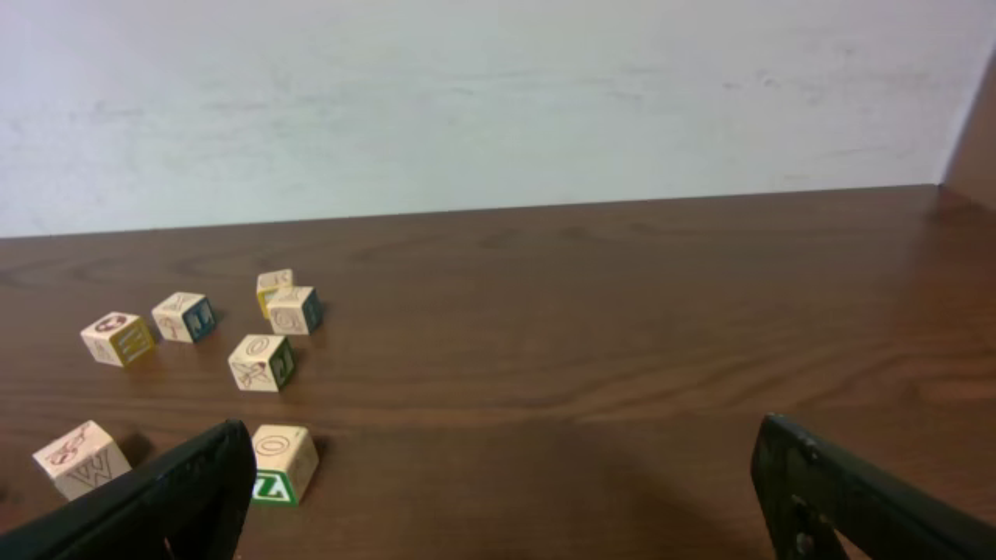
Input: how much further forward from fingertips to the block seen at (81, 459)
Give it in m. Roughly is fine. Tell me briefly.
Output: Looks like 0.14 m.
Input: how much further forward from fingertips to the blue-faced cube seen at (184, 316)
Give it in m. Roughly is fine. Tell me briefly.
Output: Looks like 0.27 m.
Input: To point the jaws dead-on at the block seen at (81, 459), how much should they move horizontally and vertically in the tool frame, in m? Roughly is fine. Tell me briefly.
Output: It's 0.23 m to the left and 0.14 m down.
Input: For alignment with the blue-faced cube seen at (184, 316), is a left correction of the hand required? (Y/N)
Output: Y.
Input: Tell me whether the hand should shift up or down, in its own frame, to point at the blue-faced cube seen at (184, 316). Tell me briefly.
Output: Move the gripper down.
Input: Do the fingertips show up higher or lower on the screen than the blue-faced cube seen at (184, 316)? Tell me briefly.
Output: In the image, the fingertips appear lower than the blue-faced cube seen at (184, 316).
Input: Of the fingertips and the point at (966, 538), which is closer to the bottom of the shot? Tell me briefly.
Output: The point at (966, 538) is closer to the bottom edge than the fingertips.
